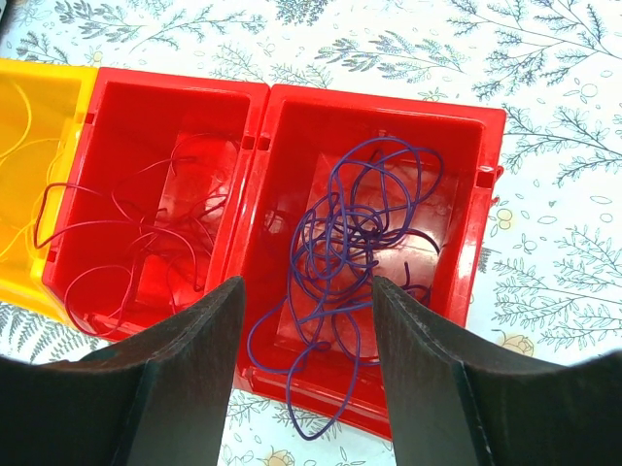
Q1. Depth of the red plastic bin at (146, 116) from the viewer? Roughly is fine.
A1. 26 centimeters

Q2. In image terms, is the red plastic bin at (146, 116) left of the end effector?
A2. yes

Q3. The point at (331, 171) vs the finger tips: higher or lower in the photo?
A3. higher

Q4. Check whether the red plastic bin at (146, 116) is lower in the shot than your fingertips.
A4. no

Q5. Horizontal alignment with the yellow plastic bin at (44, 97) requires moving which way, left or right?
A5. left

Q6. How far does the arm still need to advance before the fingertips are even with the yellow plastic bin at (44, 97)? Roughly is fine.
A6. 19 centimeters

